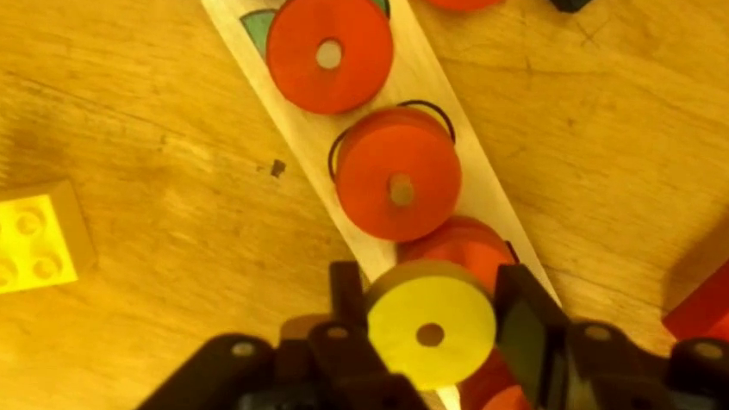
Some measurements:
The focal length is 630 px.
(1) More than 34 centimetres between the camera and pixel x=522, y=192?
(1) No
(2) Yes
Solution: (1)
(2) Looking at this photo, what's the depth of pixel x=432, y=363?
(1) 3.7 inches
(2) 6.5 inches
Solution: (2)
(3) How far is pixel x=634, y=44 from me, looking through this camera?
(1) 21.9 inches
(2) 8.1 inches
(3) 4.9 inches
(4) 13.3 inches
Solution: (2)
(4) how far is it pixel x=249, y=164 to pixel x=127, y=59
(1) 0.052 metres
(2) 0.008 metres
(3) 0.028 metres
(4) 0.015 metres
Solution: (1)
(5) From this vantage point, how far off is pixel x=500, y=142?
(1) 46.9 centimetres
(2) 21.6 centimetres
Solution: (2)
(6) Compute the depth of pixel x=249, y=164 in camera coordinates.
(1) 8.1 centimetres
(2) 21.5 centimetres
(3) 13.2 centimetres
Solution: (2)
